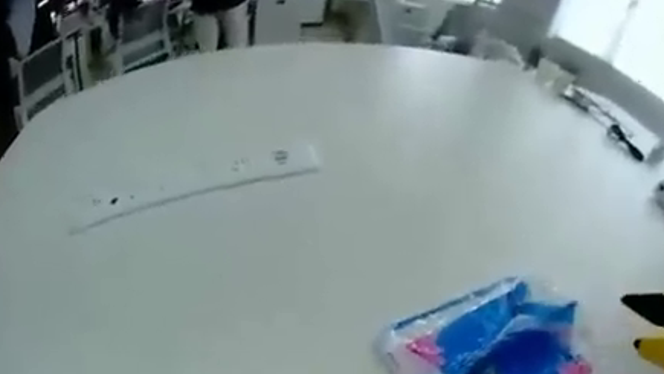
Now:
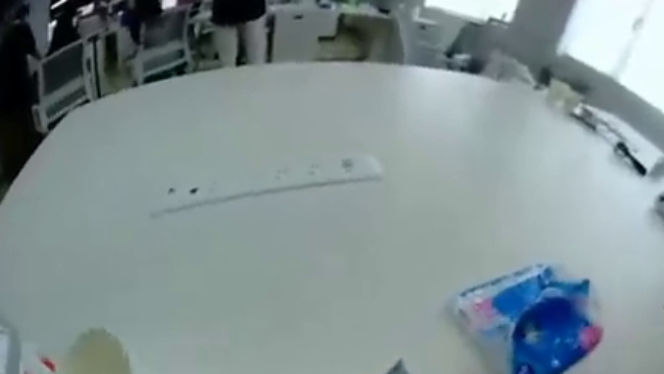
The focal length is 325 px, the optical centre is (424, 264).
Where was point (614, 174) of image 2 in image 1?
[608, 160]
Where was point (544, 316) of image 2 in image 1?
[509, 357]
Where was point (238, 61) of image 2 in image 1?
[218, 49]
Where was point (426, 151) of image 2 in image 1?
[381, 136]
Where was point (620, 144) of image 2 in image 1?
[614, 126]
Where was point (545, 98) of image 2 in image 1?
[534, 78]
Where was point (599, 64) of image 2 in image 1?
[591, 47]
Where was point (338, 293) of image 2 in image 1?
[238, 328]
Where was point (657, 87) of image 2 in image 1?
[652, 71]
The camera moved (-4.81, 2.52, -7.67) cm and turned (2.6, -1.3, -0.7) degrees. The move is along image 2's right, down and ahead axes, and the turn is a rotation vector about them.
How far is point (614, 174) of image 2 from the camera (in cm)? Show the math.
Same point in image 1: (608, 160)
Lens distortion: too large to triangulate
Depth ≈ 67.8 cm
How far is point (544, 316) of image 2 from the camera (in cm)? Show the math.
Same point in image 1: (509, 357)
Lens distortion: too large to triangulate
Depth ≈ 27.7 cm
